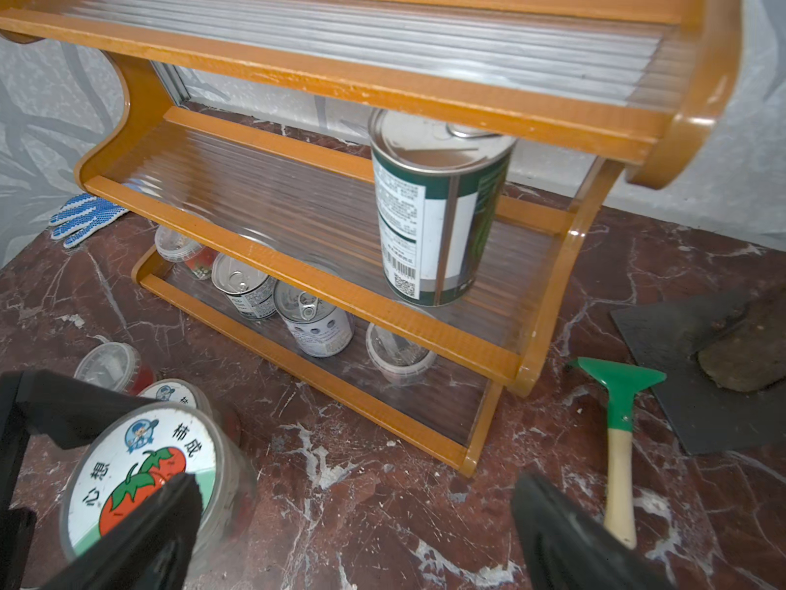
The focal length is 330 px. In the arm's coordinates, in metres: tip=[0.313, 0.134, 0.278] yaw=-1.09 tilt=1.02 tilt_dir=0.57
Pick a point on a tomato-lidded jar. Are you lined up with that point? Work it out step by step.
Tomato-lidded jar: at (138, 475)
Going straight down, the gripper lands at: (394, 508)
Offset right in the picture ≈ -0.130 m
Offset up in the picture ≈ 0.009 m
Picture right, in the arm's axes = (cos(yaw), sin(yaw)) = (cos(-1.09), sin(-1.09)) = (0.462, -0.887)
Picture up, in the arm's axes = (-sin(yaw), cos(yaw)) = (0.887, 0.462)
Move = offset right × picture right + offset up × picture up = -0.130 × (0.462, -0.887) + 0.009 × (0.887, 0.462) = (-0.052, 0.119) m
New position = tip + move = (0.313, 0.134) + (-0.052, 0.119) = (0.261, 0.253) m
Length of the move = √((-0.052)² + 0.119²) = 0.130 m
Lined up (within 0.02 m)? 0.130 ≥ 0.02, so no
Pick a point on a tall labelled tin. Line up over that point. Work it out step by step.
Tall labelled tin: at (434, 216)
Going straight down, the gripper lands at: (394, 508)
Offset right in the picture ≈ 0.037 m
Offset up in the picture ≈ 0.116 m
Picture right, in the arm's axes = (cos(yaw), sin(yaw)) = (cos(-1.09), sin(-1.09)) = (0.462, -0.887)
Picture up, in the arm's axes = (-sin(yaw), cos(yaw)) = (0.887, 0.462)
Move = offset right × picture right + offset up × picture up = 0.037 × (0.462, -0.887) + 0.116 × (0.887, 0.462) = (0.120, 0.021) m
New position = tip + move = (0.313, 0.134) + (0.120, 0.021) = (0.433, 0.155) m
Length of the move = √(0.120² + 0.021²) = 0.122 m
Lined up to begin with (within 0.02 m)? 0.122 ≥ 0.02, so no
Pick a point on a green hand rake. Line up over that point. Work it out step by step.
Green hand rake: at (619, 407)
Going straight down, the gripper lands at: (394, 508)
Offset right in the picture ≈ 0.213 m
Offset up in the picture ≈ 0.076 m
Picture right, in the arm's axes = (cos(yaw), sin(yaw)) = (cos(-1.09), sin(-1.09)) = (0.462, -0.887)
Picture up, in the arm's axes = (-sin(yaw), cos(yaw)) = (0.887, 0.462)
Move = offset right × picture right + offset up × picture up = 0.213 × (0.462, -0.887) + 0.076 × (0.887, 0.462) = (0.166, -0.154) m
New position = tip + move = (0.313, 0.134) + (0.166, -0.154) = (0.479, -0.020) m
Length of the move = √(0.166² + (-0.154)²) = 0.226 m
Lined up to begin with (within 0.02 m)? 0.226 ≥ 0.02, so no
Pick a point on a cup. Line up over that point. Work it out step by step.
Cup: at (111, 365)
Going straight down, the gripper lands at: (394, 508)
Offset right in the picture ≈ -0.310 m
Offset up in the picture ≈ 0.126 m
Picture right, in the arm's axes = (cos(yaw), sin(yaw)) = (cos(-1.09), sin(-1.09)) = (0.462, -0.887)
Picture up, in the arm's axes = (-sin(yaw), cos(yaw)) = (0.887, 0.462)
Move = offset right × picture right + offset up × picture up = -0.310 × (0.462, -0.887) + 0.126 × (0.887, 0.462) = (-0.031, 0.333) m
New position = tip + move = (0.313, 0.134) + (-0.031, 0.333) = (0.282, 0.467) m
Length of the move = √((-0.031)² + 0.333²) = 0.334 m
Lined up to begin with (within 0.02 m)? 0.334 ≥ 0.02, so no
